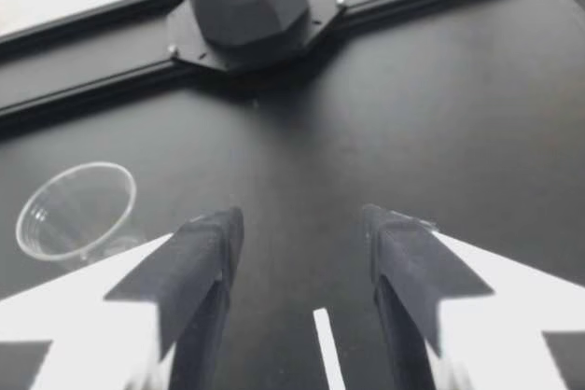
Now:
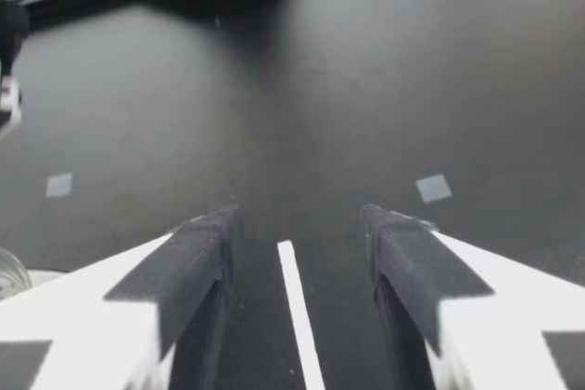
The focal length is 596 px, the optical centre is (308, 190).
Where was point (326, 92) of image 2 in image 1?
[356, 168]
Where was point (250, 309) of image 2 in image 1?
[289, 373]
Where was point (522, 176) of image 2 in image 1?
[540, 246]
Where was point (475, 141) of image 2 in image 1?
[495, 212]
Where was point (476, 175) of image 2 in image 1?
[497, 245]
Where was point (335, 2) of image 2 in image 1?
[363, 84]
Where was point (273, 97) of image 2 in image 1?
[308, 173]
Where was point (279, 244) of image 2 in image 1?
[315, 312]
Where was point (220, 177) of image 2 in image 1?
[260, 249]
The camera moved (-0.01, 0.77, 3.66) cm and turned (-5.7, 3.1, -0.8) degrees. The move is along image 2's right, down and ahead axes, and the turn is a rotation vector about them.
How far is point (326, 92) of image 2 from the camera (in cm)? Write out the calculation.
Match in image 1: (356, 168)
Lens distortion: small
Without the rotation = (356, 168) rotated by (5.7, -3.1, 0.8) degrees = (325, 109)
Parallax in y = 109 - 92 = 17 px
Pixels from centre = 109 - 190 = -81 px
Depth = (focal length * move down - pixels from centre * move ahead) / parallax = (596 * 0.77 - (-81) * 3.66) / 17 = (458.92 - (-296.46)) / 17 = 755.38 / 17 = 44.4 cm
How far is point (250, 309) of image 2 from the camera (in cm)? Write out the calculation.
Match in image 1: (289, 373)
Lens distortion: small
Without the rotation = (289, 373) rotated by (5.7, -3.1, 0.8) degrees = (255, 310)
Parallax in x = 255 - 250 = 5 px, too small to triangulate
Depth by eye ~ 36.0 cm
